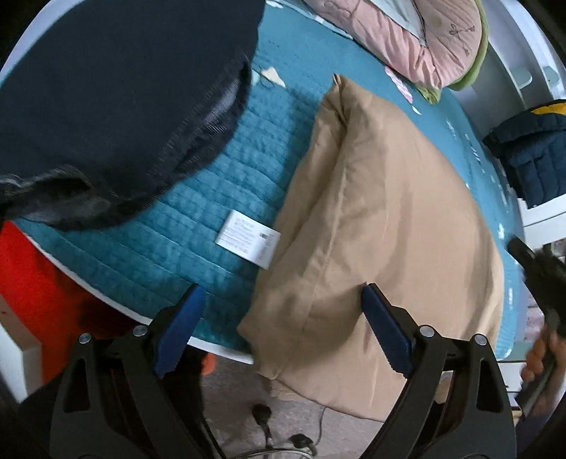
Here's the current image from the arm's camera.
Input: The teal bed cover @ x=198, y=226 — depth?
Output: 0.129 m
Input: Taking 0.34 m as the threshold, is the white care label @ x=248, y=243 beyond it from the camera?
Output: No
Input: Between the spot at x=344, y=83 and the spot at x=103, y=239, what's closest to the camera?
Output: The spot at x=103, y=239
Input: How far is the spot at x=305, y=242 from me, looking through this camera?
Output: 0.116 m
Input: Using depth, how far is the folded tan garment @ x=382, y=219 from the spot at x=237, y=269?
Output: 0.095 m
